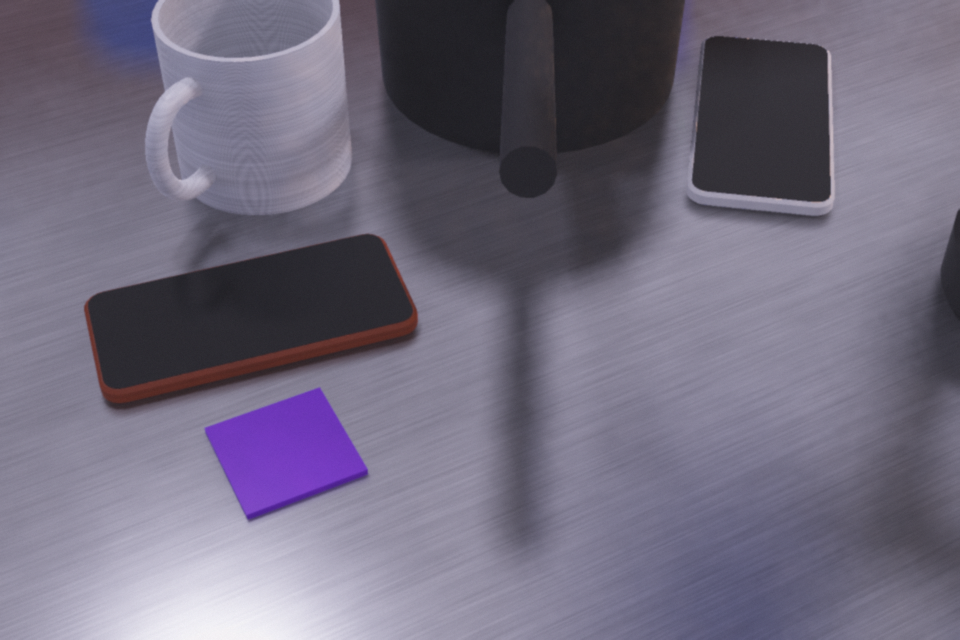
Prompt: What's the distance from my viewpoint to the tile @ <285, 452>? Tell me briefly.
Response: Roughly 22.3 in from the viewpoint.

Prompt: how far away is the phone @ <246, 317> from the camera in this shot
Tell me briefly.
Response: Roughly 24.3 in.

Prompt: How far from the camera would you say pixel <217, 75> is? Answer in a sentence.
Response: I'd say 24.8 in.

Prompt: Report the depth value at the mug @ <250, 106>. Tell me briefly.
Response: Looks like 25.2 in.

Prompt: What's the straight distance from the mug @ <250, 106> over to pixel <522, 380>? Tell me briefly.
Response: Around 7.2 in.

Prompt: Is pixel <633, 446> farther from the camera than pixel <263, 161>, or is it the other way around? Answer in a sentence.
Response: I think pixel <263, 161>.

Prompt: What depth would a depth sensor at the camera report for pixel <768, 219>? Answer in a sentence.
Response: I'd say 26.7 in.

